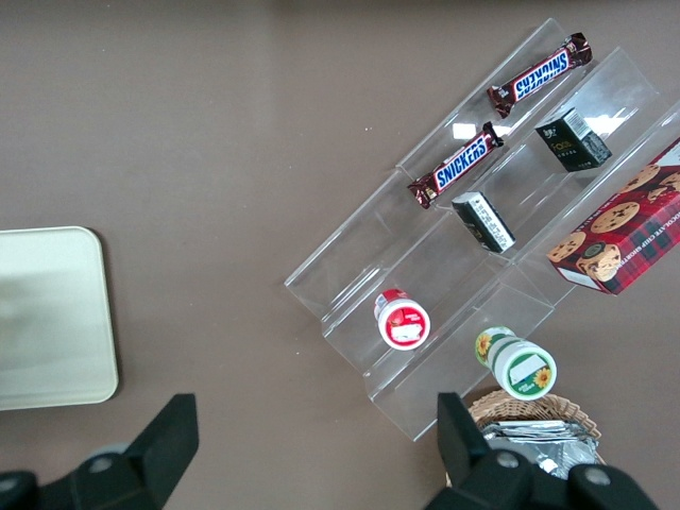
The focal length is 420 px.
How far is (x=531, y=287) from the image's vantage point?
533 mm

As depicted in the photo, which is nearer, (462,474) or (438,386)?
(462,474)

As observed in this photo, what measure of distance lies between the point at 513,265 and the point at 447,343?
0.421 ft

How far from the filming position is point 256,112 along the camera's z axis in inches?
22.92

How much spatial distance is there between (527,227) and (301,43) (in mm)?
405

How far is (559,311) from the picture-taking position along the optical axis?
633mm

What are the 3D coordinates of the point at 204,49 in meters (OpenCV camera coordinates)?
(-0.191, -0.272, 0.569)

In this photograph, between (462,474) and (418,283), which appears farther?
(418,283)

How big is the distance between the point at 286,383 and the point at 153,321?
21.3 centimetres

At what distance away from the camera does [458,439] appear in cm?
11.4

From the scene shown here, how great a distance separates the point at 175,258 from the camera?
1.981 feet

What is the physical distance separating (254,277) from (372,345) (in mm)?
196

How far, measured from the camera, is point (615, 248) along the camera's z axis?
1.259 ft

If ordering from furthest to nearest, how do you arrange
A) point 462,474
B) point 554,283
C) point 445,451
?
1. point 554,283
2. point 445,451
3. point 462,474

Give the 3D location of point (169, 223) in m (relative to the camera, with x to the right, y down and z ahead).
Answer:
(-0.250, -0.040, 0.598)

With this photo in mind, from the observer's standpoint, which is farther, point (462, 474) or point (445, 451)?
point (445, 451)

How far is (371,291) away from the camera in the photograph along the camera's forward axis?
59.5 centimetres

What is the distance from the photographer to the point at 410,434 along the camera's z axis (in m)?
0.526

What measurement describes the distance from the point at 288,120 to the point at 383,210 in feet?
0.598

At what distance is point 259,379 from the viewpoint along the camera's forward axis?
629 millimetres

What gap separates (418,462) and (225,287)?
402 mm

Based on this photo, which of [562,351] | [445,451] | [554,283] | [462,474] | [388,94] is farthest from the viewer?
[562,351]

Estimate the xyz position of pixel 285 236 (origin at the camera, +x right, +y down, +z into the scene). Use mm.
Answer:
(-88, -22, 606)
